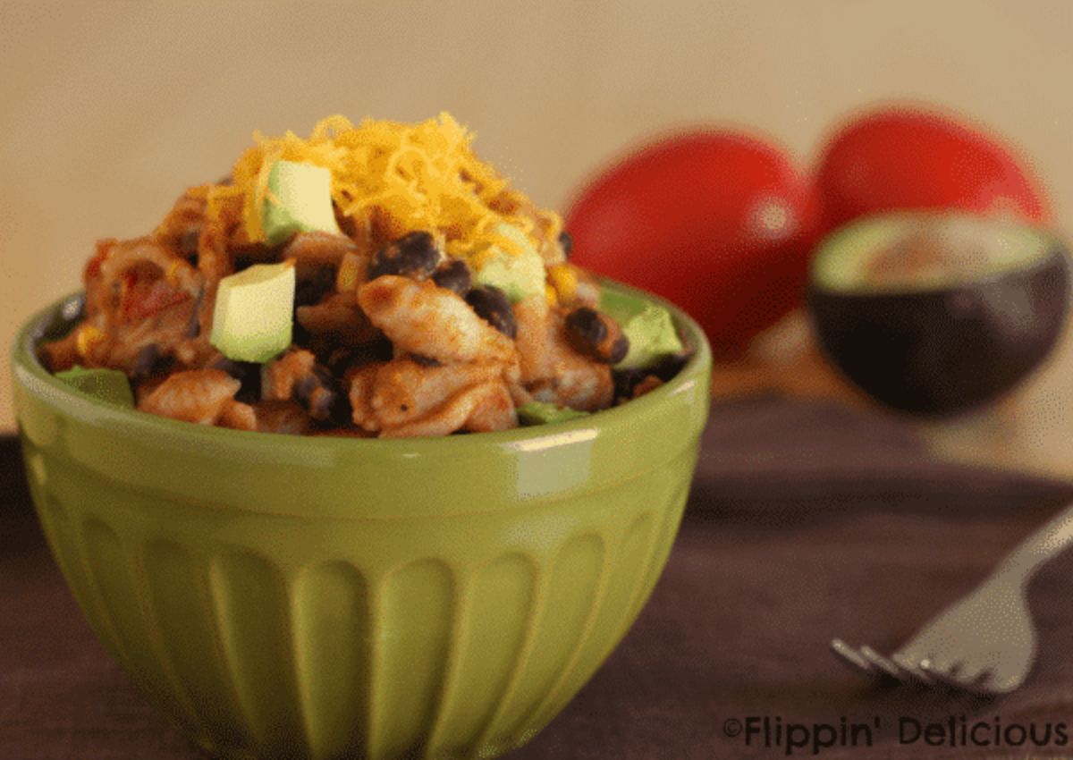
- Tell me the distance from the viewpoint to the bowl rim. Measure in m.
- 0.300 metres.
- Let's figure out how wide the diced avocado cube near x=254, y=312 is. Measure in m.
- About 0.013 metres across.
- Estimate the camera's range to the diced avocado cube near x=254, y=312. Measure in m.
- I'd say 0.312 metres.
